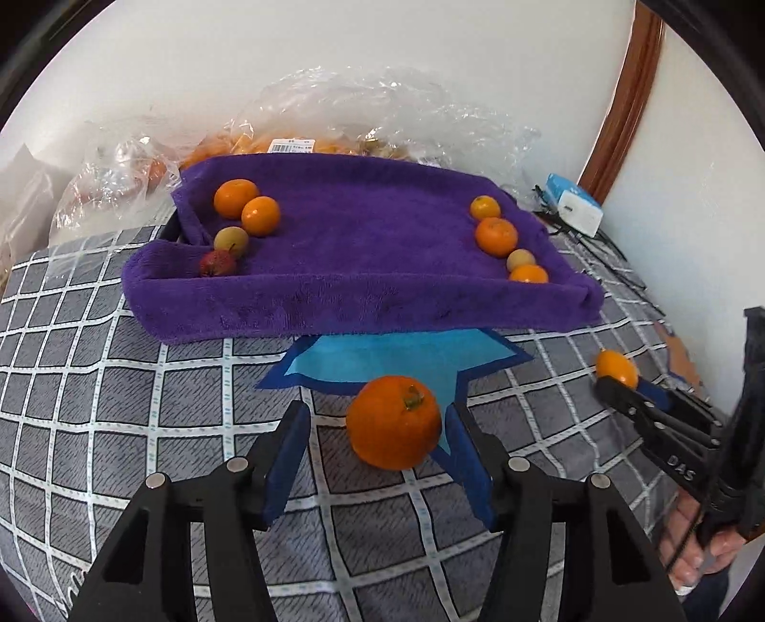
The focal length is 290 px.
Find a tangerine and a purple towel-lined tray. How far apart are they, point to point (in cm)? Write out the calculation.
Tangerine: at (392, 421), depth: about 11.0 cm
Purple towel-lined tray: at (334, 306), depth: about 15.3 cm
Offset in the image plane: about 5.6 cm
Depth offset = 15.3 - 11.0 = 4.3 cm
Total distance = sqrt(offset in the image plane^2 + depth offset^2) = sqrt(5.6^2 + 4.3^2) = 7.1 cm
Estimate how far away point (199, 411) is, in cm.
12.3
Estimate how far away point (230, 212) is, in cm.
20.5
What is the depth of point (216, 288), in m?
0.127
